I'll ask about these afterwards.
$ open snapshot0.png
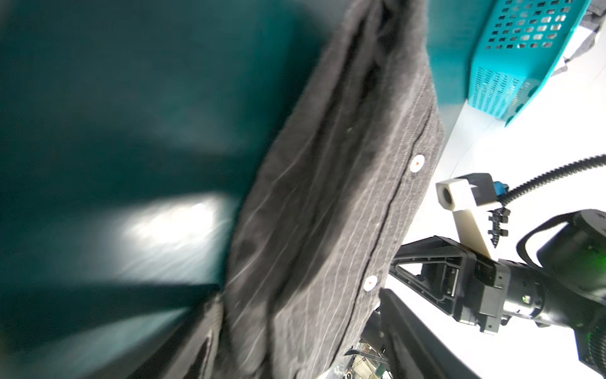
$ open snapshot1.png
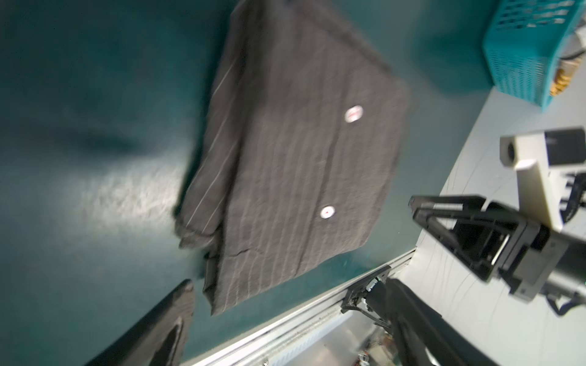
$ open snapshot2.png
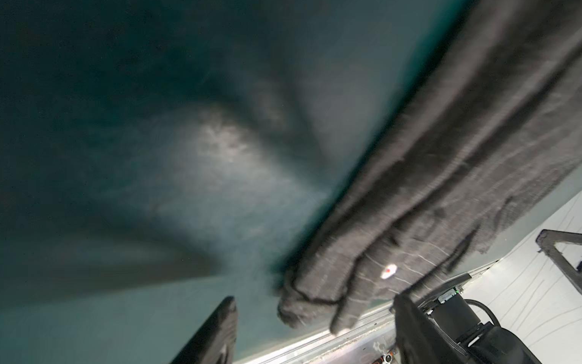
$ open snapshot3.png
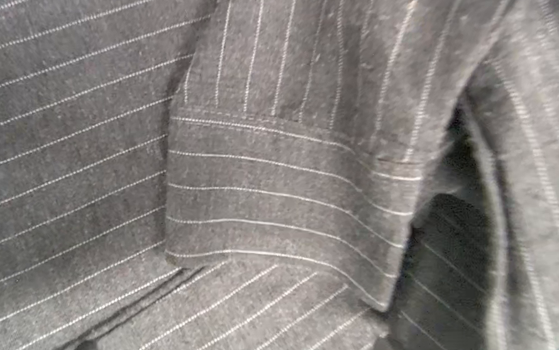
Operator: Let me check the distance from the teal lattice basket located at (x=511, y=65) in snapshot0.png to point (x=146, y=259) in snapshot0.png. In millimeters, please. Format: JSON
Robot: {"value_mm": 489}
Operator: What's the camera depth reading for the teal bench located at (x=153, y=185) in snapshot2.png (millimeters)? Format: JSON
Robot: {"value_mm": 66}
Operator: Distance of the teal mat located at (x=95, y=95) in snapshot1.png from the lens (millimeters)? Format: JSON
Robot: {"value_mm": 103}
